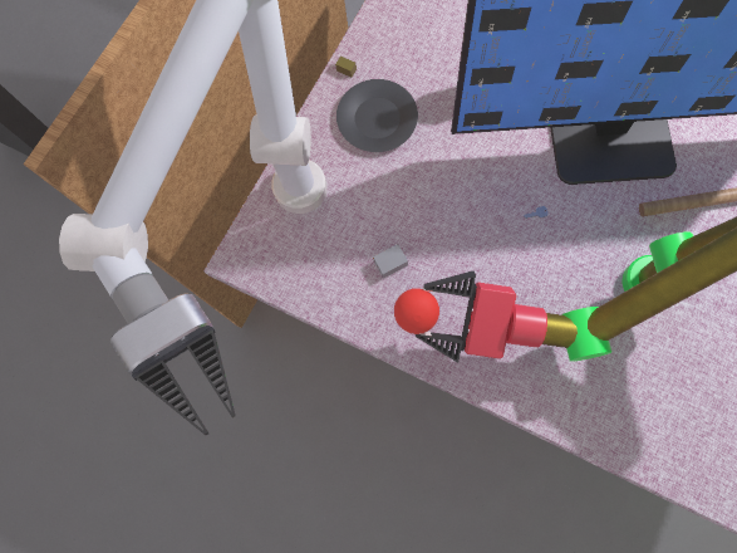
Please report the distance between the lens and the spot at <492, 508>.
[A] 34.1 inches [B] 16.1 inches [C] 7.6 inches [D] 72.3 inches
D
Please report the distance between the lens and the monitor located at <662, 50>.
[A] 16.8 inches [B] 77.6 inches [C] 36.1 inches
C
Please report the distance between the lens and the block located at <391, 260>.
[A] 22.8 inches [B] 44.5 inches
B
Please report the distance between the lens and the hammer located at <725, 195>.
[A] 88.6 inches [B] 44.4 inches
B
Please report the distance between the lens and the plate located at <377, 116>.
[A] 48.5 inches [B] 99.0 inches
A
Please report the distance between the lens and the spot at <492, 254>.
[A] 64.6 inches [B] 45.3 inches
B
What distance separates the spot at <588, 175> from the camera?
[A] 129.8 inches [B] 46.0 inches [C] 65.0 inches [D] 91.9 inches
B
